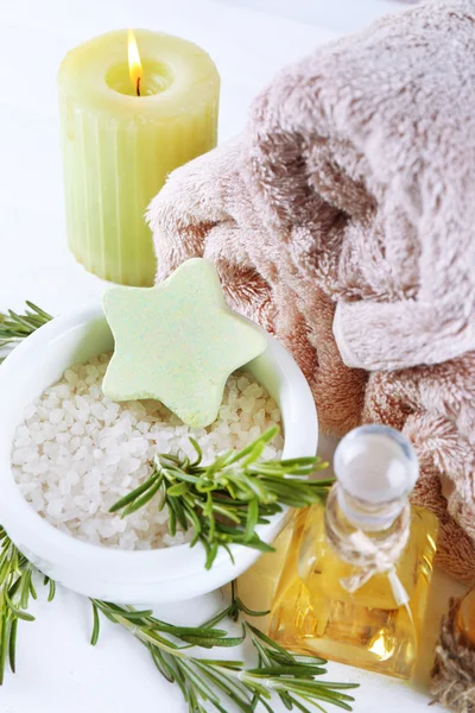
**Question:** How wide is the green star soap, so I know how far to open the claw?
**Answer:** approximately 1.9 inches

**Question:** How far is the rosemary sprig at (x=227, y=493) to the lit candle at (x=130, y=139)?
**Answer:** approximately 5.9 inches

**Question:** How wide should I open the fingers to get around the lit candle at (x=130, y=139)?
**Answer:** approximately 2.1 inches

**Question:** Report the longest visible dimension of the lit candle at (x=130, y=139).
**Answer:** approximately 3.6 inches

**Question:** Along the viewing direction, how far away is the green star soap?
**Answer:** approximately 19.1 inches

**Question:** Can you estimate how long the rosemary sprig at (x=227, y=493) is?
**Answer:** approximately 2.6 inches

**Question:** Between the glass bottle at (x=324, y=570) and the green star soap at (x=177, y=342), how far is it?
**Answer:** approximately 3.5 inches

